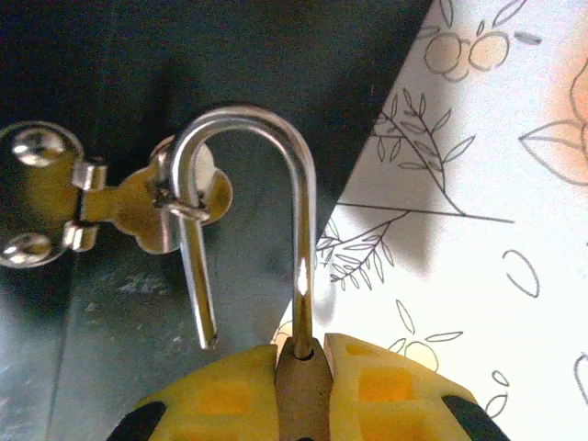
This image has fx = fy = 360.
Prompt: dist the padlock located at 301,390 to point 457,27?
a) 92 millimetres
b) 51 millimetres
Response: a) 92 millimetres

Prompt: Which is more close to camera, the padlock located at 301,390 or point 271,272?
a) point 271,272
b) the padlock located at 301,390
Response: b) the padlock located at 301,390

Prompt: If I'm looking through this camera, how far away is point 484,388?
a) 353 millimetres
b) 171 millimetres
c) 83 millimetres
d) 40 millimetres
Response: c) 83 millimetres

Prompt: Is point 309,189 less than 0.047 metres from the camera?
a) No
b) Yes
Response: a) No

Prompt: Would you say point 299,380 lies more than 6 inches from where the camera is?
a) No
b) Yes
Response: a) No

